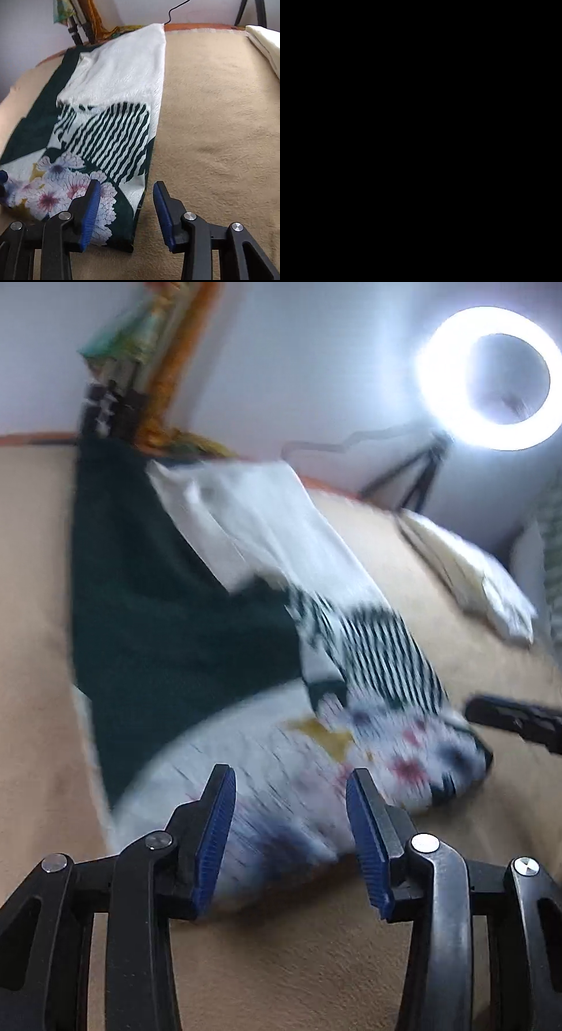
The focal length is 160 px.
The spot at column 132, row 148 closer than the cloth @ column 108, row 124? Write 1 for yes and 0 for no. 1
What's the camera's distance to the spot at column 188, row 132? 16.6cm
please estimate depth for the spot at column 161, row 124 18.0cm
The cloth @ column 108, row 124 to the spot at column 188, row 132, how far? 9.0cm
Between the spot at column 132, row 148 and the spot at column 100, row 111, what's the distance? 7.3cm
